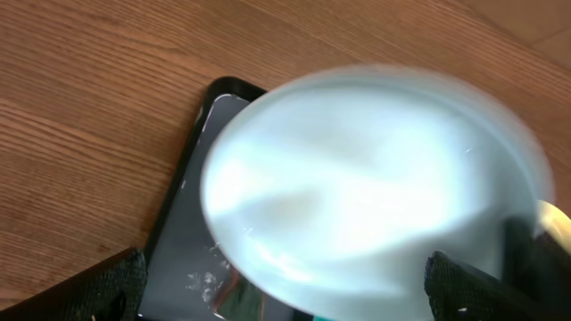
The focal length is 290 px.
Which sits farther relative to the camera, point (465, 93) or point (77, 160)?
point (465, 93)

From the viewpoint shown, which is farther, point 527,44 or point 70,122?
point 527,44

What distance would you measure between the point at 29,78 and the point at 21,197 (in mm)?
115

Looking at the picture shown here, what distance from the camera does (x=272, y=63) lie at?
0.347 m

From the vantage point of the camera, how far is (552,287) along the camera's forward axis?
0.395 feet

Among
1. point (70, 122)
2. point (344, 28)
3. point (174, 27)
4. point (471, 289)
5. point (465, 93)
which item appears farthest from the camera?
point (465, 93)

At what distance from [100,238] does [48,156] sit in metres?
0.094

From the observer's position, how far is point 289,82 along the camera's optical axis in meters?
0.352

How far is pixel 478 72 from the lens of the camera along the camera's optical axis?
439 mm

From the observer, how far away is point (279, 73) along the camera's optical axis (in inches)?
13.73

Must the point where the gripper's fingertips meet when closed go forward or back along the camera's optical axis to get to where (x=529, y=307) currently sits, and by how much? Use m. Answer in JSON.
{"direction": "back", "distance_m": 0.035}

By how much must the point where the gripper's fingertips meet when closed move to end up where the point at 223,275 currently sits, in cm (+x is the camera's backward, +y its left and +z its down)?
(-21.8, 6.8, 9.0)

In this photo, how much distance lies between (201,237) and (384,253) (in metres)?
0.206

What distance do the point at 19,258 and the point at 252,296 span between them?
0.735 ft

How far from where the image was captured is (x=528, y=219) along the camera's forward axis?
0.448 ft

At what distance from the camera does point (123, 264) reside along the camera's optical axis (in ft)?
0.269

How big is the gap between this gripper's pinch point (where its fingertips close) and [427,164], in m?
0.094

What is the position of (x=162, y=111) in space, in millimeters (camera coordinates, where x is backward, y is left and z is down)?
(-309, 133, -54)

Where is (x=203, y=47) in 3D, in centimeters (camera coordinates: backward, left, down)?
(-32.5, 9.4, -12.8)

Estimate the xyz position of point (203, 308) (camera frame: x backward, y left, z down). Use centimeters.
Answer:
(-30.7, 8.9, 15.7)

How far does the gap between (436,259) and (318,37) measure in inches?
13.15

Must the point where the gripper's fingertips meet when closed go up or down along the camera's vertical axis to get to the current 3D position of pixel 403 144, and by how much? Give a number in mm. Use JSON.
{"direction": "up", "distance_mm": 42}

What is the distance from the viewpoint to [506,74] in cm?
45.5

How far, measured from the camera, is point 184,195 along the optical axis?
1.006 ft

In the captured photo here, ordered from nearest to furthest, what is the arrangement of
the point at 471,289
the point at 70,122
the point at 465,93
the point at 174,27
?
the point at 471,289 < the point at 70,122 < the point at 174,27 < the point at 465,93

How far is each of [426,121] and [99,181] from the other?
30.0 centimetres

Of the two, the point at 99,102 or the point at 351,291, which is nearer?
the point at 351,291
